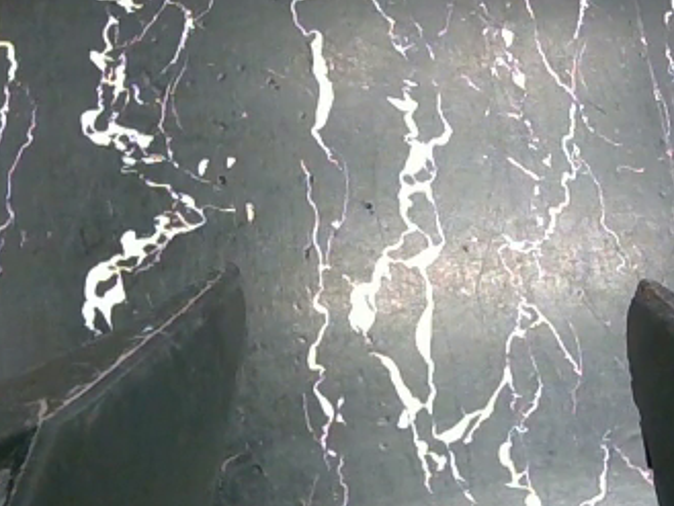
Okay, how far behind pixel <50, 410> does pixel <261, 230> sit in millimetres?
261 millimeters.

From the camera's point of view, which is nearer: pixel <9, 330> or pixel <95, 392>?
Pixel <95, 392>.

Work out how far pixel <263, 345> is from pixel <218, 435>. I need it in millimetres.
202 millimeters.

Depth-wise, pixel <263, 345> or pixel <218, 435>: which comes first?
Pixel <218, 435>.

